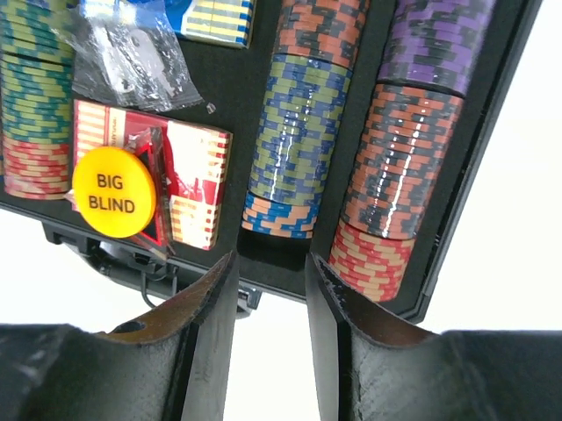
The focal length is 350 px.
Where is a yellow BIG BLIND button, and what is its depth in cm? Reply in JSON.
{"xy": [111, 180], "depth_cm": 17.7}
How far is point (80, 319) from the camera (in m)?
0.304
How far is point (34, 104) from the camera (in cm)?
18.8
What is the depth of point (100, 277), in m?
0.288
